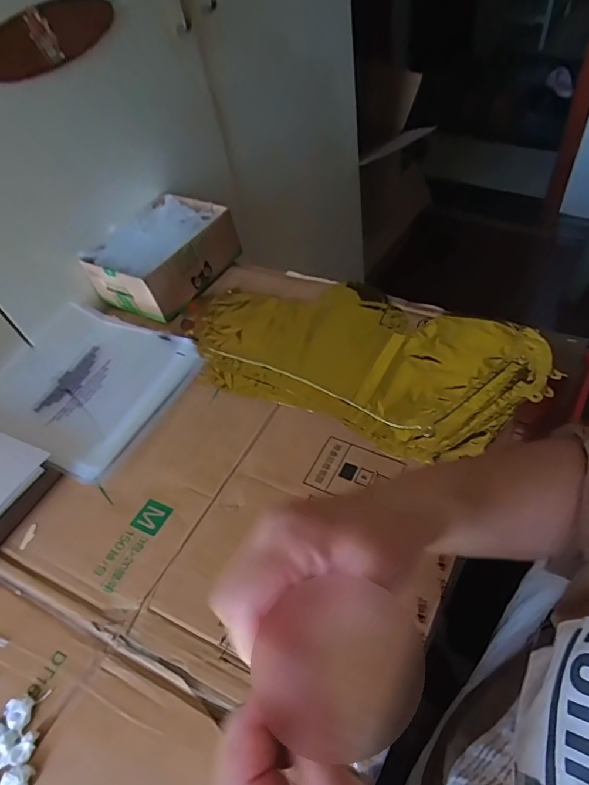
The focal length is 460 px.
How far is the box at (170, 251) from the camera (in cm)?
66.0
